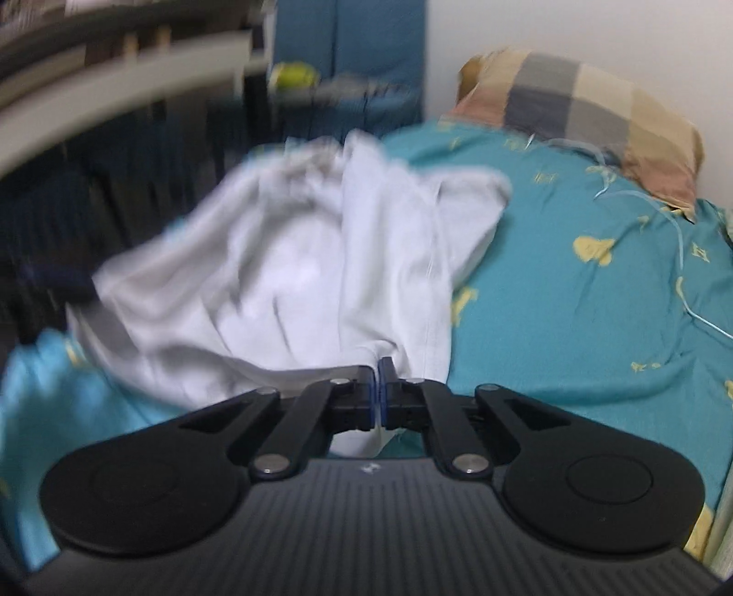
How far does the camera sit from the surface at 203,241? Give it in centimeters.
The surface at 203,241 has a depth from the camera of 22.8 centimeters.

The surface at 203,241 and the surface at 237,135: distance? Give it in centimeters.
The direct distance between the surface at 203,241 and the surface at 237,135 works out to 107.9 centimeters.

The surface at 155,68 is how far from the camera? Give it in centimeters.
The depth of the surface at 155,68 is 44.4 centimeters.

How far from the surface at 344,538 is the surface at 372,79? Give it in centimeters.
The vector from the surface at 372,79 to the surface at 344,538 has a length of 140.0 centimeters.

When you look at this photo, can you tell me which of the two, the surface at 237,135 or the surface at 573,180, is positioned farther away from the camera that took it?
Of the surface at 237,135 and the surface at 573,180, the camera is farther from the surface at 237,135.

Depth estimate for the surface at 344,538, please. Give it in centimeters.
The surface at 344,538 appears at a camera distance of 4.0 centimeters.

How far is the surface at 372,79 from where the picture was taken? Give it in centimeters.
The surface at 372,79 has a depth from the camera of 116.2 centimeters.

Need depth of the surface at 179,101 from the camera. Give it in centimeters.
The surface at 179,101 is at a depth of 110.7 centimeters.

